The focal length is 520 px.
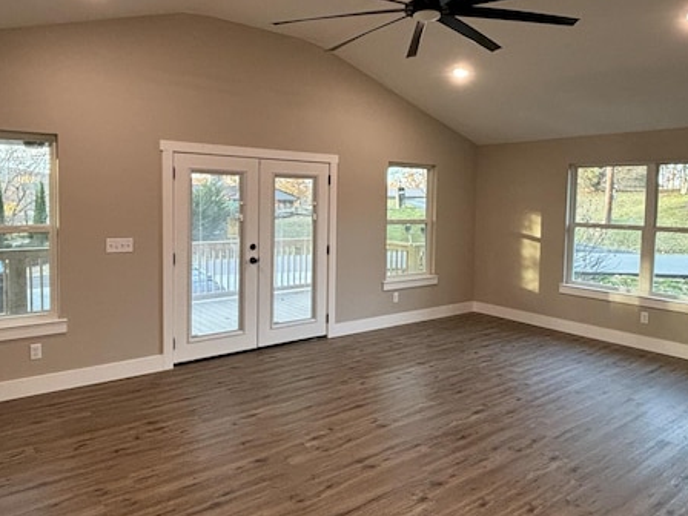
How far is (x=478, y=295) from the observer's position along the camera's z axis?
7481mm

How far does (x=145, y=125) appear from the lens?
4.48 m

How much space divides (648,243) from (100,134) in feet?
18.2

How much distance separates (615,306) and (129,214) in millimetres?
5211

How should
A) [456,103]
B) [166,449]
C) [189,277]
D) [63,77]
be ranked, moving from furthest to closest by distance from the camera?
1. [456,103]
2. [189,277]
3. [63,77]
4. [166,449]

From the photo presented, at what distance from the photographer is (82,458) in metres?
3.18

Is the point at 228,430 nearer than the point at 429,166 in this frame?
Yes

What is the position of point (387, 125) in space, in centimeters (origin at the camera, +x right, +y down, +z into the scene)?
(52, -159, 618)

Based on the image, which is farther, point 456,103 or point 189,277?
point 456,103

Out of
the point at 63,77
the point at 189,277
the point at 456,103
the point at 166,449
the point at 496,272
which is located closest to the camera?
the point at 166,449

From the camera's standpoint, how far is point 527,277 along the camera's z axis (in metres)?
6.83

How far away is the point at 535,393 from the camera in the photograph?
4.35 meters

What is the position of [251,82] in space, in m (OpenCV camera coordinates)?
(-0.91, -1.73, 5.05)

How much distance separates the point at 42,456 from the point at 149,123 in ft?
8.87

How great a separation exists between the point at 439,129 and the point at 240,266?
3263 millimetres

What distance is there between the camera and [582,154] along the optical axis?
612 cm

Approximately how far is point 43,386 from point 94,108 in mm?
2261

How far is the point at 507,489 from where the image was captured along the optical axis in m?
2.93

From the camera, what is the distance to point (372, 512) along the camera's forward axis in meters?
2.69

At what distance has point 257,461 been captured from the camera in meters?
3.18

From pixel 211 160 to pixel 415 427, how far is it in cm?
298

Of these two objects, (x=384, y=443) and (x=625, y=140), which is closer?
(x=384, y=443)

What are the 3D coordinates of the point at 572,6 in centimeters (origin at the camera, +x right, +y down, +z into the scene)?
(166, -183, 372)
